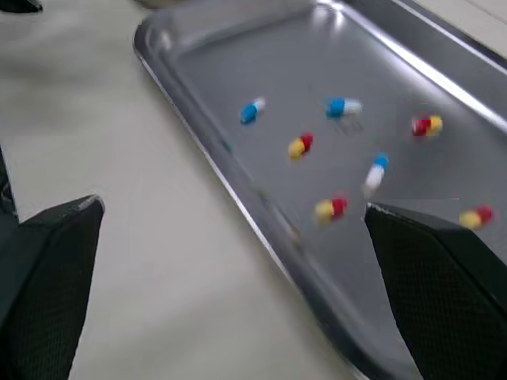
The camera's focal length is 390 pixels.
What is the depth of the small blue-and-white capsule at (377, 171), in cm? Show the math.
Actual span ≈ 2.6 cm
Endpoints: (366, 195), (385, 156)
Apparent span = √((385 − 366)² + (195 − 156)²) = 43 px
Distance from the camera = focal length × actual span / apparent span = 390 × 2.6 / 43 = 23.6 cm
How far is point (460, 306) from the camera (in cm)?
6.6
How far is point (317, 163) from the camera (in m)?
0.237
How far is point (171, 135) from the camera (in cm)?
25.5
